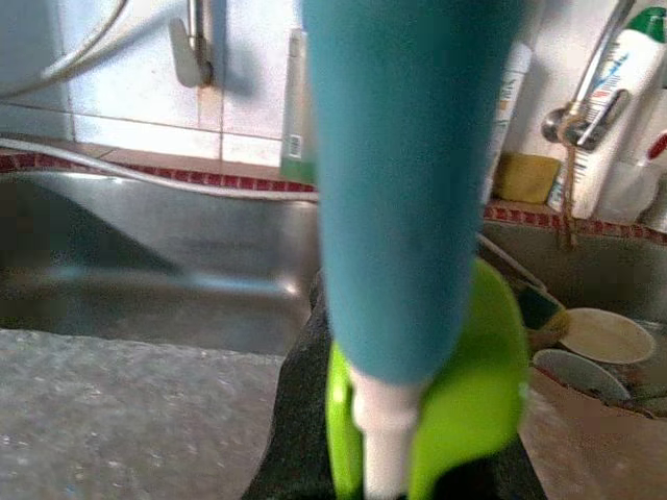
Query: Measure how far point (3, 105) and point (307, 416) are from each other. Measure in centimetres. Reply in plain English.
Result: Close to 63.9 cm.
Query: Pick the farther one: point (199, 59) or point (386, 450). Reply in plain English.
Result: I think point (199, 59).
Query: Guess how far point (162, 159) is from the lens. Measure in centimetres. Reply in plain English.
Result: I'd say 52.5 cm.
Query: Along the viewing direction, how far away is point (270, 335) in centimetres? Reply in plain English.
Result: Approximately 47.2 cm.
